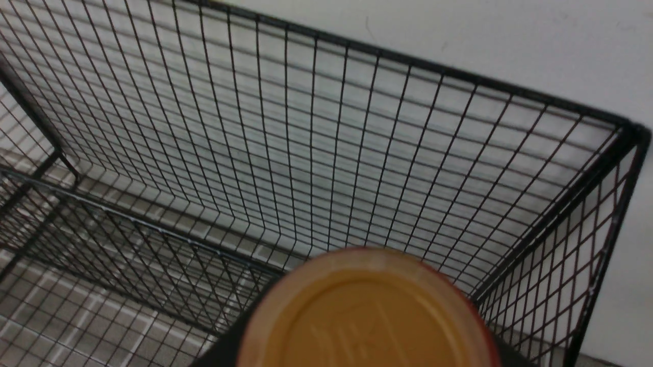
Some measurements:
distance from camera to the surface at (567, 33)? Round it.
The surface at (567, 33) sits about 17 cm away.
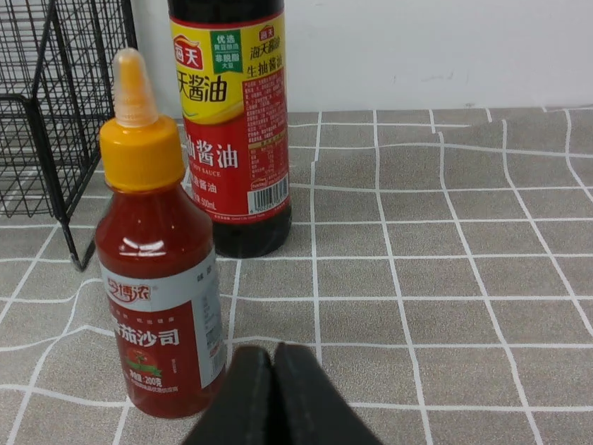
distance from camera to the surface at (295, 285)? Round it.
The surface at (295, 285) sits about 40 cm away.
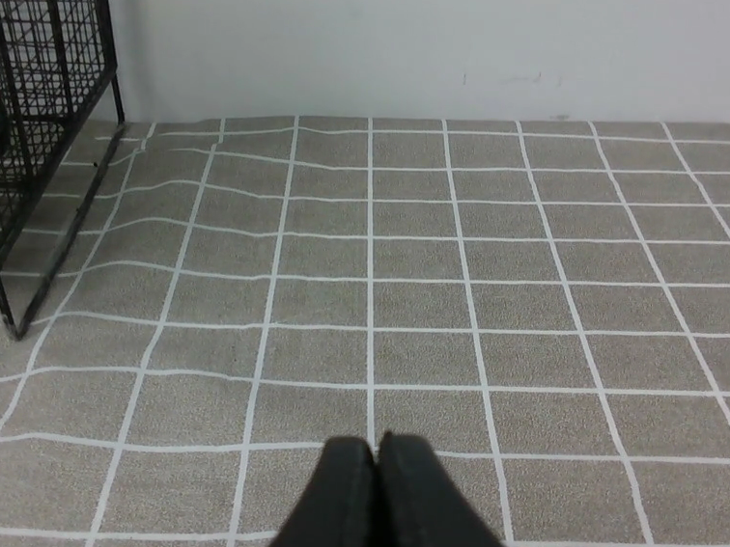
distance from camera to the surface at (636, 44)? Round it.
The surface at (636, 44) sits about 57 cm away.
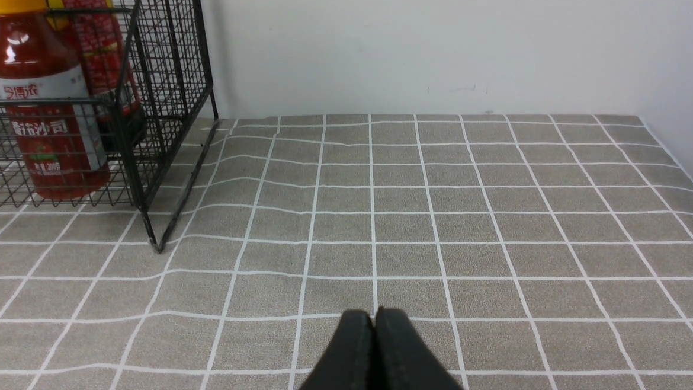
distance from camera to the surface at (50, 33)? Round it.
The surface at (50, 33) sits about 35 cm away.
